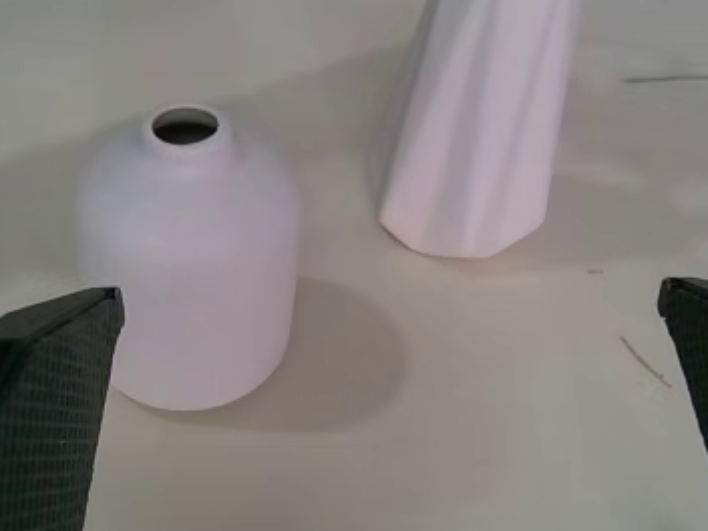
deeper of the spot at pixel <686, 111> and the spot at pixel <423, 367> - The spot at pixel <686, 111>.
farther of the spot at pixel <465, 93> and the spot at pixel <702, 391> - The spot at pixel <465, 93>.
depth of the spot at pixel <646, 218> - 0.375 m.
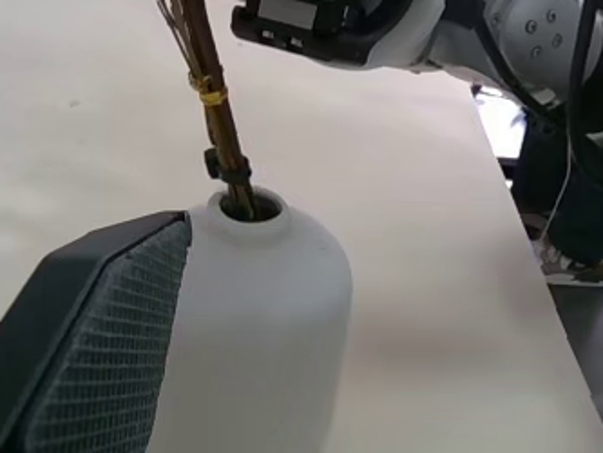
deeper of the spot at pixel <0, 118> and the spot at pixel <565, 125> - The spot at pixel <0, 118>.
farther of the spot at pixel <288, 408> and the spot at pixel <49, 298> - The spot at pixel <288, 408>.
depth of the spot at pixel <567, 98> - 0.320 m.
